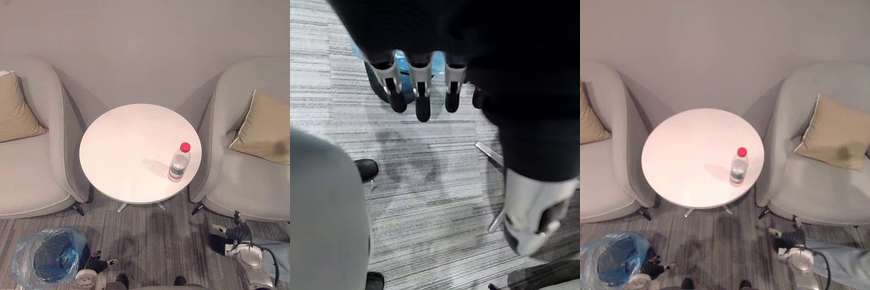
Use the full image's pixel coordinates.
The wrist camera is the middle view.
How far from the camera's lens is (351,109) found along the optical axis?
566 millimetres

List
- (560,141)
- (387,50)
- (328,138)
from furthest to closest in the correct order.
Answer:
(328,138)
(387,50)
(560,141)

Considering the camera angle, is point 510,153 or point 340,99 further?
point 340,99

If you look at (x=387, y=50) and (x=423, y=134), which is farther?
(x=423, y=134)

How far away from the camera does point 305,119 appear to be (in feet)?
1.73

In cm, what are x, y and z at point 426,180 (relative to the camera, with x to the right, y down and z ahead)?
(-2.9, 11.8, 61.1)

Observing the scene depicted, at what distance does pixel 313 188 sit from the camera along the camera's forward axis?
12.4 centimetres

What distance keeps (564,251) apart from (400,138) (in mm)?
811

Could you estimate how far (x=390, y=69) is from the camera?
0.13 metres

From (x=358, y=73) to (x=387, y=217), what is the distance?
0.45 meters

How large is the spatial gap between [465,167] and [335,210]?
22.03 inches

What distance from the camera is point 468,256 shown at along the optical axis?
2.051 feet

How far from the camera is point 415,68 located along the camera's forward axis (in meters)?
0.12

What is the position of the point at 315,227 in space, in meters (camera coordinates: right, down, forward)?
(-0.076, 0.053, 0.118)

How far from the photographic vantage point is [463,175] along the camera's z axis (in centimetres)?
65.5

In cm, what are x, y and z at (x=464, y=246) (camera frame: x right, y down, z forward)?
(10.3, 35.4, 62.5)

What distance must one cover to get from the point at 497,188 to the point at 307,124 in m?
0.66

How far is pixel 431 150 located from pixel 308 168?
20.08 inches

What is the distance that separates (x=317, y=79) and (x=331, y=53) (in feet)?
0.30

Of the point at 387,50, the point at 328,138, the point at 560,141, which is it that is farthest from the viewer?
the point at 328,138

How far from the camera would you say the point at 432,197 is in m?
0.61

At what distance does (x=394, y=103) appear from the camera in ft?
0.55
